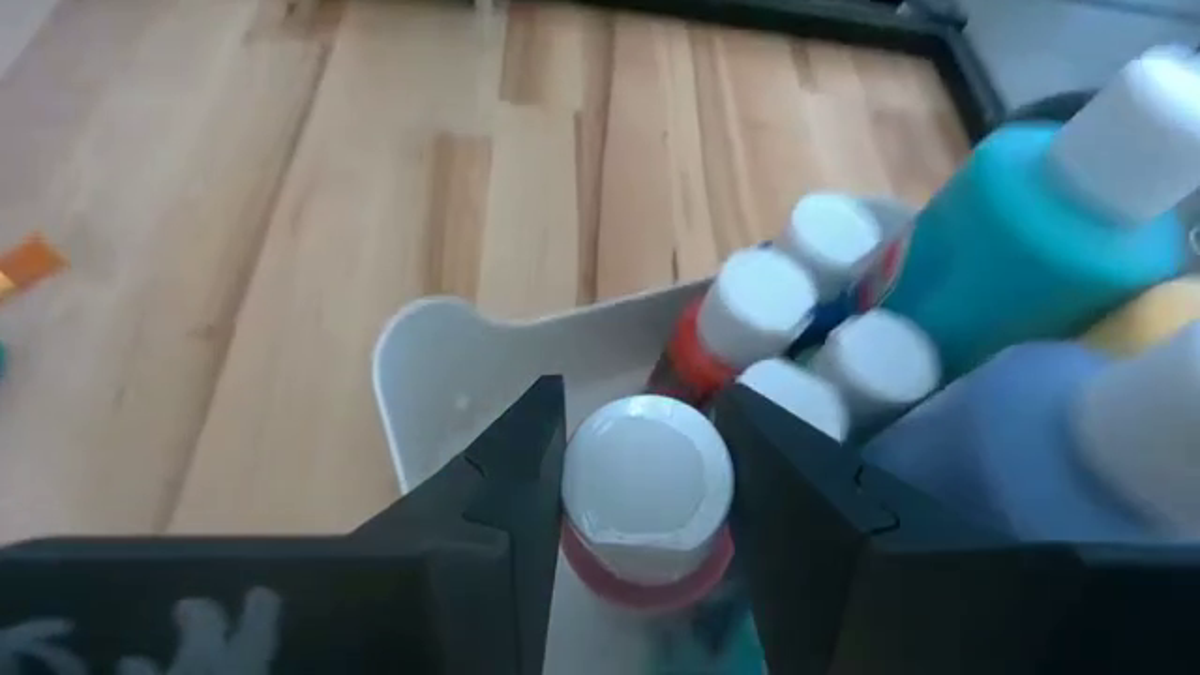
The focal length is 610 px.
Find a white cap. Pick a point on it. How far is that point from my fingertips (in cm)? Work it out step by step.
Where the fingertips would meet: at (654, 444), depth ≈ 10.9 cm
White cap: at (647, 467), depth ≈ 8.9 cm
Ahead = object depth - fingertip depth = 8.9 - 10.9 = -2.0 cm
Right of the fingertips ≈ -0.3 cm
Down from the fingertips ≈ 0.0 cm
Straight-line distance = √(ahead² + right² + down²) = √((-2.0)² + (-0.3)² + 0.0²) = 2.0 cm
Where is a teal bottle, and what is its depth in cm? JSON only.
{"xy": [1047, 235], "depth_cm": 13.0}
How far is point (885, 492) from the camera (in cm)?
6.7
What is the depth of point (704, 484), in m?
0.088
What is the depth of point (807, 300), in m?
0.155
